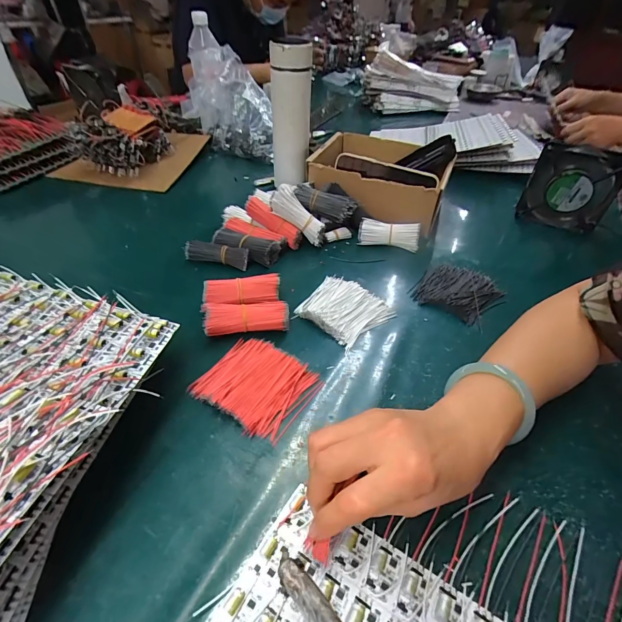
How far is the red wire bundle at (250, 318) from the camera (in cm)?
38.9
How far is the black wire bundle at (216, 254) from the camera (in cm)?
48.9
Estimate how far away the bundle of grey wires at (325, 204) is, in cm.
53.4
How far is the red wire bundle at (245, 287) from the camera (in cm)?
42.3
